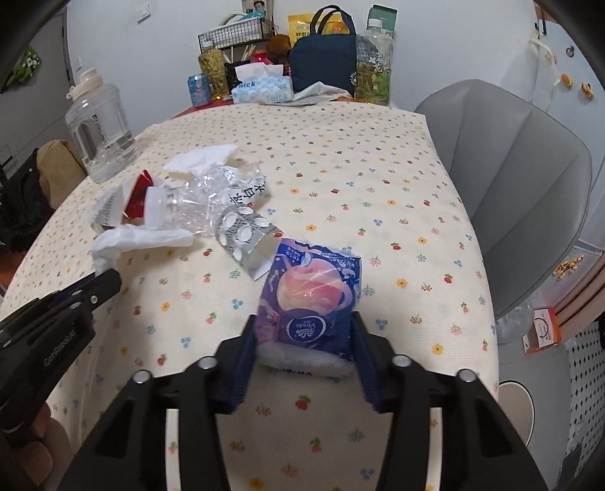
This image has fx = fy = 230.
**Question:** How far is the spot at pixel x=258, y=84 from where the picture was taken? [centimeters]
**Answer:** 41.7 cm

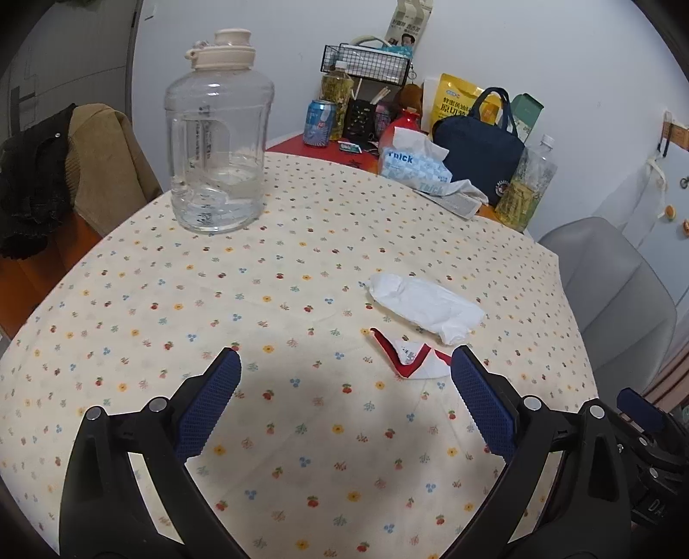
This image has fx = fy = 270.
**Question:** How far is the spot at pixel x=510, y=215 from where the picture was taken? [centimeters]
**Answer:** 49.3 cm

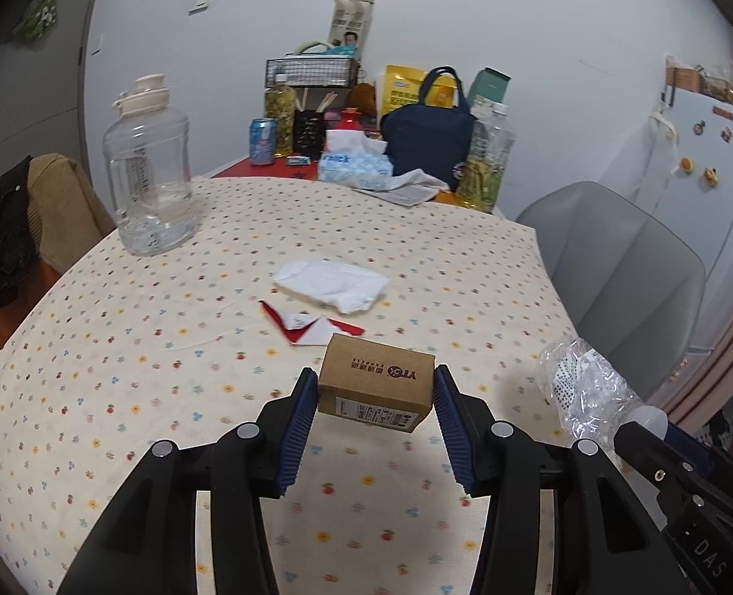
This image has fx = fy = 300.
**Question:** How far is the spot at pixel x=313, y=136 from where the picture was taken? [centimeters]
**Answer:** 74.8 cm

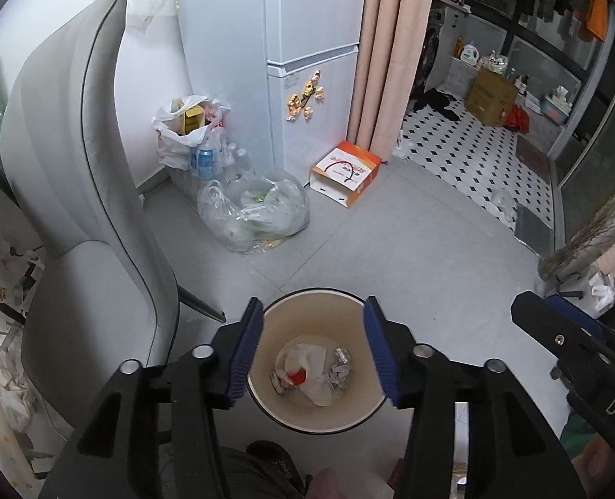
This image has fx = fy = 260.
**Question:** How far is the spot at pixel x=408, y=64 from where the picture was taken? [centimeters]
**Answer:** 70.3 cm

